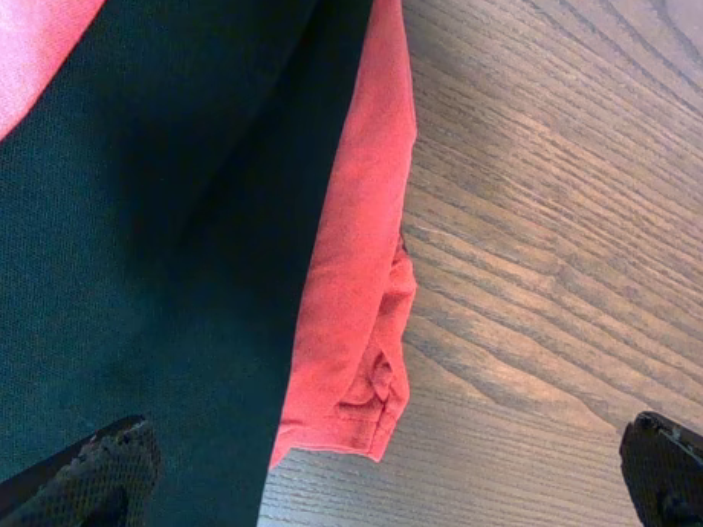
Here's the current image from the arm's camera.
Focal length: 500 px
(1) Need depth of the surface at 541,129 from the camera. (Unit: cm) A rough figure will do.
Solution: 24
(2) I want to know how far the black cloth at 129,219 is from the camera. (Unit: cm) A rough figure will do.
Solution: 17
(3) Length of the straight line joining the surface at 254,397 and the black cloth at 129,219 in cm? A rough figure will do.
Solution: 8
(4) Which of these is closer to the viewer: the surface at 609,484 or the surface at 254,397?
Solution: surface at 254,397
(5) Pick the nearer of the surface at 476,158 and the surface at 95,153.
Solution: surface at 95,153
